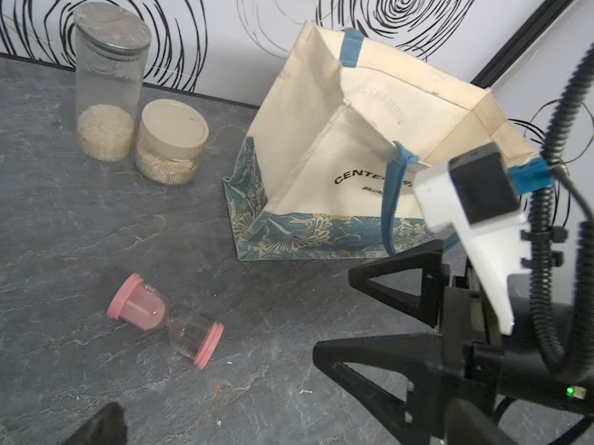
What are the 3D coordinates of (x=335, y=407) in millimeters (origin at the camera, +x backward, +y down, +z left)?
(-389, 194, -42)

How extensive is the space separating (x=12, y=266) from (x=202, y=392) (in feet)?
0.694

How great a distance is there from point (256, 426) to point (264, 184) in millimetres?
236

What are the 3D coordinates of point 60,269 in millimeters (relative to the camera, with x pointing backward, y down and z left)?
(-330, 43, 234)

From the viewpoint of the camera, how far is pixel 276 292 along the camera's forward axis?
0.435m

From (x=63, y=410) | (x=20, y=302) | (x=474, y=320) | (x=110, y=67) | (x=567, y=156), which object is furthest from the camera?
(x=567, y=156)

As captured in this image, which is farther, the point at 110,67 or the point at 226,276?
the point at 226,276

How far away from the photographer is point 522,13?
702mm

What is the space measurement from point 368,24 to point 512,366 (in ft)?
1.955

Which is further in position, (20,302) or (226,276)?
(226,276)

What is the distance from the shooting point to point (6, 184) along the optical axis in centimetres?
34.8

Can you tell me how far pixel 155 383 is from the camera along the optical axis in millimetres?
317

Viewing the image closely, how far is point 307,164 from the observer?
329mm

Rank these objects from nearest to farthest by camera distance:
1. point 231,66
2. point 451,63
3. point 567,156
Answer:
point 231,66 → point 567,156 → point 451,63

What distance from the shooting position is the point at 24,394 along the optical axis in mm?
269

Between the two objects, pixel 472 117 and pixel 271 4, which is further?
pixel 271 4

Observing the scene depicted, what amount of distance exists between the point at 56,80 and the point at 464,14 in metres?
0.708

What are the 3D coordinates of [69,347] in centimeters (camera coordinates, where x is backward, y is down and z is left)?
(-30.0, 10.4, 20.4)

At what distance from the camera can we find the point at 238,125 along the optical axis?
0.581 metres

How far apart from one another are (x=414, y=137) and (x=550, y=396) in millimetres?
398

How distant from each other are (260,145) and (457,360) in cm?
30.8

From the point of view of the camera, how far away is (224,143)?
54.0cm

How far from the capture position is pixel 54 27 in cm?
46.7
